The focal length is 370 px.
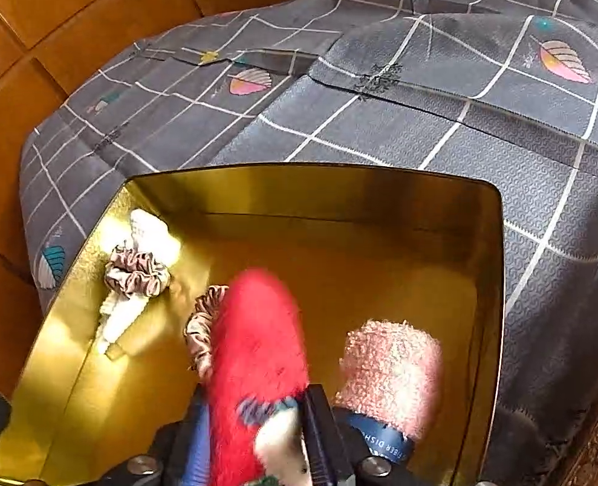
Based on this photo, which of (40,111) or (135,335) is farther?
(40,111)

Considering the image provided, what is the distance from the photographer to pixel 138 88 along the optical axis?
55.3 centimetres

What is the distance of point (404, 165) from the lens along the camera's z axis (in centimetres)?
27.8

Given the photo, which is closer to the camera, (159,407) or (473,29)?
(159,407)

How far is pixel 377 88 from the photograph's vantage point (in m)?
0.345

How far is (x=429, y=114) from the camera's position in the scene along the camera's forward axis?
304mm

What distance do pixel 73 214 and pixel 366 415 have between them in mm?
400

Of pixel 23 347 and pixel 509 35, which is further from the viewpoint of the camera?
pixel 23 347

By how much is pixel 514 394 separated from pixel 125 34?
0.943m

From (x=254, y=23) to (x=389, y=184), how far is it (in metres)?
0.490

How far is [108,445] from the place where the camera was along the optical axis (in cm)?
20.9

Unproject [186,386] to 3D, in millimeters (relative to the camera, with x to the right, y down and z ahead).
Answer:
(-73, 93, 221)

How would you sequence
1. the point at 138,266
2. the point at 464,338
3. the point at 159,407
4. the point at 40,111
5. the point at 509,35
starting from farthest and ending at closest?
the point at 40,111, the point at 509,35, the point at 138,266, the point at 159,407, the point at 464,338

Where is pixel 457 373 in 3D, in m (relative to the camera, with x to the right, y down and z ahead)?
(0.089, 0.068, 0.182)

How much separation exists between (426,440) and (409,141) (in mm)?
225

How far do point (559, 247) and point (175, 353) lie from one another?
0.271 metres

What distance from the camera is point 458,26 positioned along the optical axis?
0.339 metres

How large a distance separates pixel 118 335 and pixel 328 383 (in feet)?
0.532

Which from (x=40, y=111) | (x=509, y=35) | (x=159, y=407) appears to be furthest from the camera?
(x=40, y=111)

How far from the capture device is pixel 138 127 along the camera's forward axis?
0.461 m

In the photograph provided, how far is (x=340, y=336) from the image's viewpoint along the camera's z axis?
0.701 feet

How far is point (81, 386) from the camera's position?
0.800ft

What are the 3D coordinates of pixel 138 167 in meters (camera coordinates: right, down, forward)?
(-0.181, -0.092, 0.396)
